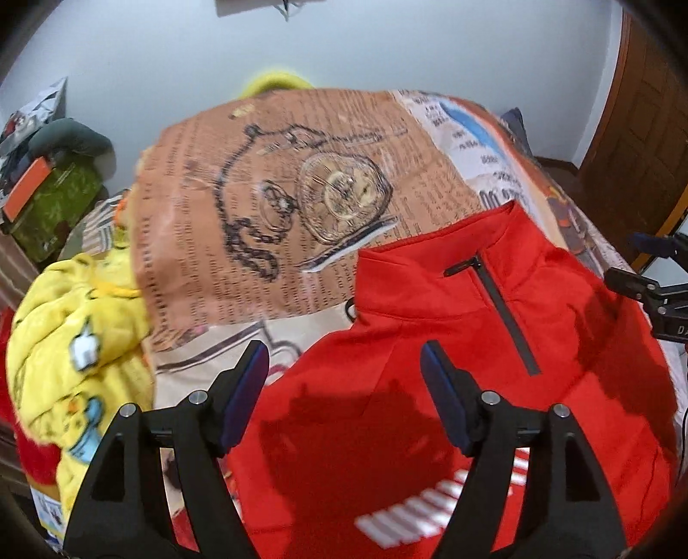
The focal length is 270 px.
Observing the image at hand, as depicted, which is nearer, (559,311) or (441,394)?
(441,394)

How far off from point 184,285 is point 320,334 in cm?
15.3

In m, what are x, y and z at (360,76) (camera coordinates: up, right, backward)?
(0.827, 0.062, -0.856)

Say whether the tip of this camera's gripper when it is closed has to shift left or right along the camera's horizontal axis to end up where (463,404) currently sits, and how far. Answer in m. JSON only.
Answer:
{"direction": "right", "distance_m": 0.038}

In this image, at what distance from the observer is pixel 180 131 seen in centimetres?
26.9

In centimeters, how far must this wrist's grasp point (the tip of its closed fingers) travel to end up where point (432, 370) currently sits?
4.9

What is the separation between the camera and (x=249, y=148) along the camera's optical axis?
0.885 ft

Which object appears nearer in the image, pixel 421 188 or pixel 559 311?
pixel 559 311

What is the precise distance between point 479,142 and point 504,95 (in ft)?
3.87

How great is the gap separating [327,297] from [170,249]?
0.17 m

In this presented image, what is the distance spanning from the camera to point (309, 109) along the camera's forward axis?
0.34 meters

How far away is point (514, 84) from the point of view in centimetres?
88.2

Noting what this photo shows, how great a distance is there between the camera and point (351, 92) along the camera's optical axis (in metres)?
0.39

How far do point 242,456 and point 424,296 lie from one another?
0.721ft

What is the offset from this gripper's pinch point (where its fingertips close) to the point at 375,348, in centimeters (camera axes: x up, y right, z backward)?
(-3.0, 2.8, -10.6)

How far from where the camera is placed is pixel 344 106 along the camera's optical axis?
0.36 meters

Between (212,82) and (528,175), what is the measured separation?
3.573 ft

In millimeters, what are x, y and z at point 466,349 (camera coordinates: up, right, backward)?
(-59, 99, -196)

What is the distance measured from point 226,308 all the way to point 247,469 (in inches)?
6.54

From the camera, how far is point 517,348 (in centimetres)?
17.4

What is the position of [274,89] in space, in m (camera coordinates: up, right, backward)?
(0.739, -0.276, -0.816)

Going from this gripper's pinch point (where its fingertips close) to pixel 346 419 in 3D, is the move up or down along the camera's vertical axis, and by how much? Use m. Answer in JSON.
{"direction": "down", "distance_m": 0.087}

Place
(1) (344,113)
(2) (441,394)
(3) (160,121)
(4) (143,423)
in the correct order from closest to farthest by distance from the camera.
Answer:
(4) (143,423) → (2) (441,394) → (1) (344,113) → (3) (160,121)

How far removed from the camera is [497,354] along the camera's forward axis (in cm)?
17.9

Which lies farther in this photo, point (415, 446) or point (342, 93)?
point (342, 93)

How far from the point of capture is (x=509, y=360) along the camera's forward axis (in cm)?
17.2

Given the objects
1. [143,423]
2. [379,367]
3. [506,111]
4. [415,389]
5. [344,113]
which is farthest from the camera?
[506,111]
